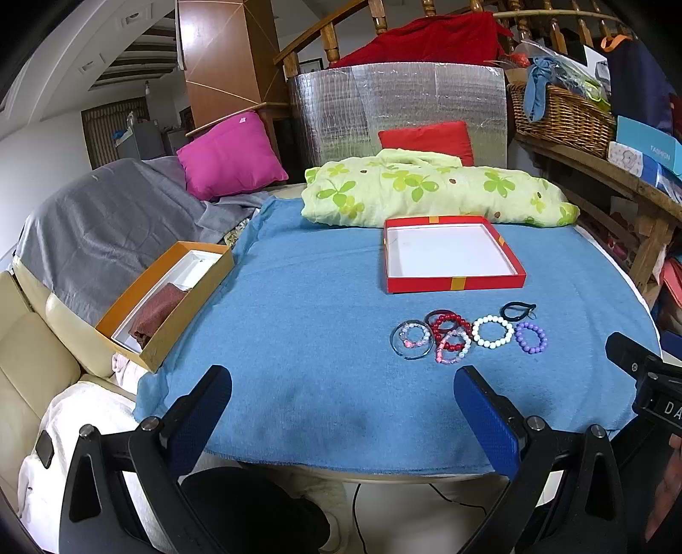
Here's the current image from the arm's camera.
Question: Which sits in front relative to the camera, pixel column 404, row 294 or pixel column 380, row 439?
Answer: pixel column 380, row 439

Question: pixel column 408, row 437 or pixel column 342, row 298 nearer to camera
Answer: pixel column 408, row 437

Question: How much distance lies between pixel column 342, row 298 and pixel column 382, row 183, point to point? Answer in centimetres. Roughly is fine. Leave out the unit.
Answer: 36

Question: Would you say pixel column 307, row 480 lies more than 100 cm from where the camera is?
Answer: No.

Question: For this image, determine the depth of pixel column 460, row 351. Answer in centimetres. Roughly is fine. Leave out the unit.
Answer: 33

Question: Estimate how far from the lens pixel column 382, row 183 is. Answer in centimetres. Roughly is fine. Leave out the unit.
Answer: 64

